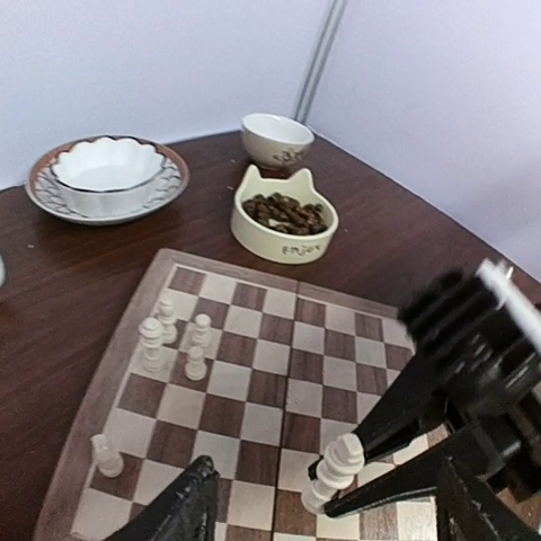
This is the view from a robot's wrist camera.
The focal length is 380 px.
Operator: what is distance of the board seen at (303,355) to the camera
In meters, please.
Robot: Looks like 0.313 m.
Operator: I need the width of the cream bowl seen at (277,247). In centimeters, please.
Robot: Roughly 12.9 cm.
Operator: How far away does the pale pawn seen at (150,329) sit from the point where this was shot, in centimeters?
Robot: Depth: 23.0 cm.
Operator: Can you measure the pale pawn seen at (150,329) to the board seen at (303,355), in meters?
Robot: 0.131 m
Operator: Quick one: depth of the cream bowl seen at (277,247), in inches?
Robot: Around 16.3 in.
